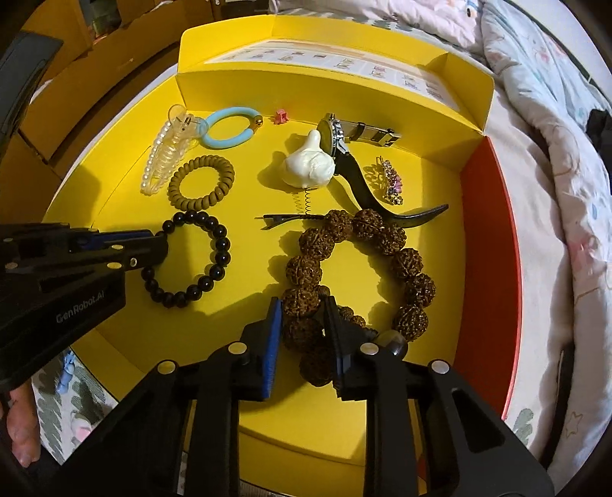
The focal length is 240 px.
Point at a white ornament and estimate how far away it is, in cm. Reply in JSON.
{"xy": [309, 168], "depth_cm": 13.8}
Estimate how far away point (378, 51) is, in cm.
28.4
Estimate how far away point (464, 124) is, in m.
0.15
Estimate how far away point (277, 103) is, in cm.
19.7
